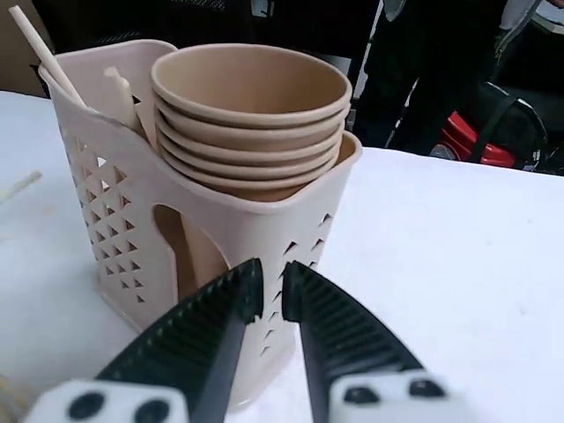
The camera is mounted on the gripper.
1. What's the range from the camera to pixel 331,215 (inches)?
7.0 in
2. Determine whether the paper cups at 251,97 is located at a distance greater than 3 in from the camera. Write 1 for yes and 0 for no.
1
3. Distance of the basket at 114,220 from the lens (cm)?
20.5 cm
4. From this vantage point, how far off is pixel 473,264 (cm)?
35.6 cm
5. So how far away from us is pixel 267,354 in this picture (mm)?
223 mm
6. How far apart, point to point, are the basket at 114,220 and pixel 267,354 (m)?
0.110 m
